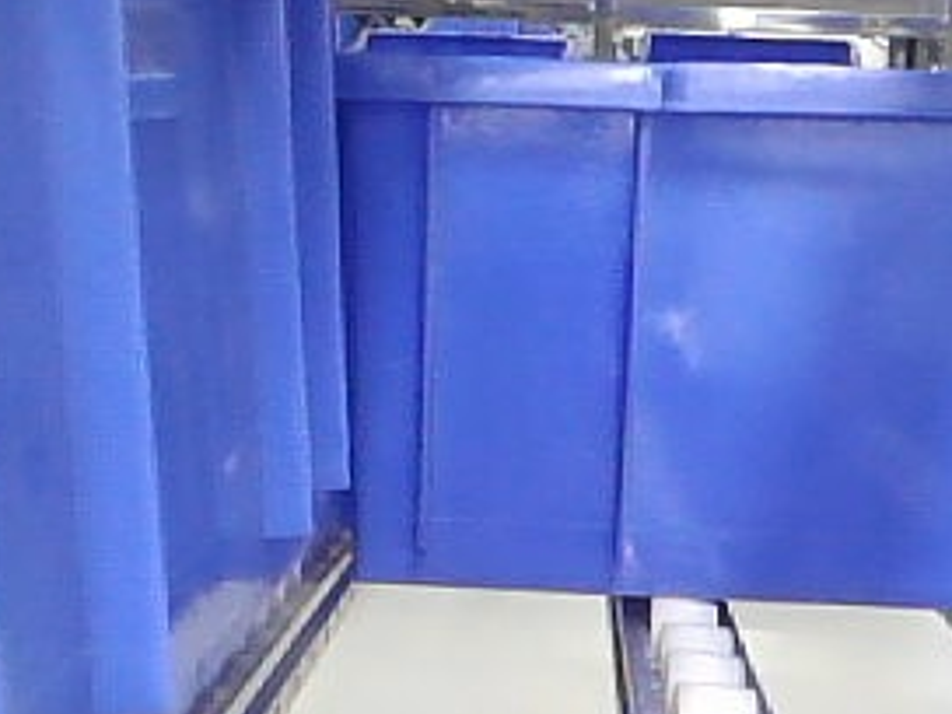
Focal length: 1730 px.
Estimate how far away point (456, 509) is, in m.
0.580
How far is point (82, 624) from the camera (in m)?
0.284
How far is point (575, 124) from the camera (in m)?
0.529
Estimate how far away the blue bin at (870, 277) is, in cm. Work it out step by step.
Physical span ≈ 17.5 cm
Edge pixels: (857, 600), (879, 75)
Span in pixels = √((879 - 857)² + (600 - 75)²) = 525 px
Distance = focal length × physical span / span in pixels = 1730 × 17.5 / 525 = 57.7 cm
